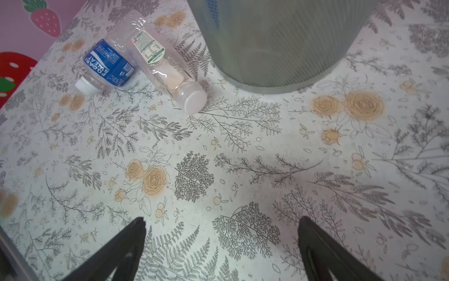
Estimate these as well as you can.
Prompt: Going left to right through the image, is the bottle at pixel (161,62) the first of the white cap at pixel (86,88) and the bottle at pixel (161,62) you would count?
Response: no

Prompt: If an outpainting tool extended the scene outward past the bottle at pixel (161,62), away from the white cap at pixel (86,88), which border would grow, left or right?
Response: right

